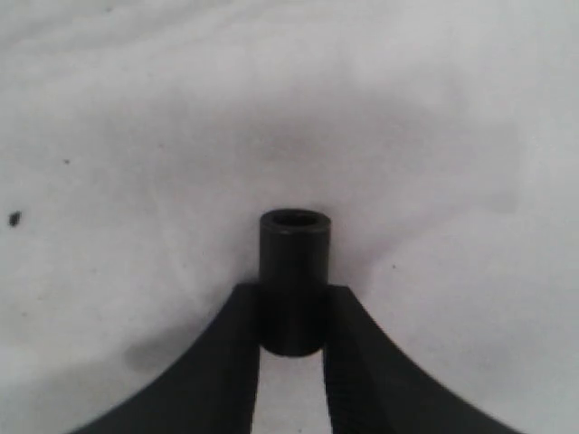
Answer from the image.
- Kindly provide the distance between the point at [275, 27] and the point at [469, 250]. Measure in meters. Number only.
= 0.091
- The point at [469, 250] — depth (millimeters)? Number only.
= 144
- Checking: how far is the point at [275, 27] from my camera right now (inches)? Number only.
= 4.3
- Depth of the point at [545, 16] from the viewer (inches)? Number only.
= 5.3
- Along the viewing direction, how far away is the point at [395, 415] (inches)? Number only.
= 2.5
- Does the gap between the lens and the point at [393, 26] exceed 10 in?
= no
